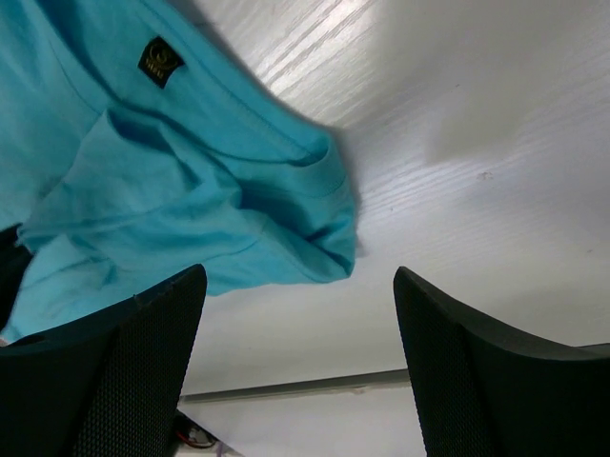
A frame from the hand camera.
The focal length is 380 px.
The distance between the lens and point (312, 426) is thirty-seven centimetres.
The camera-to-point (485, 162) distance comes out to sixteen centimetres.
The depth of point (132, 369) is nine centimetres.
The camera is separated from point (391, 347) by twenty-six centimetres.
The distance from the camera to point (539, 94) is fourteen centimetres.
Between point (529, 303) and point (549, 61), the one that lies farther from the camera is point (529, 303).
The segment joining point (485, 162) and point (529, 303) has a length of nine centimetres.
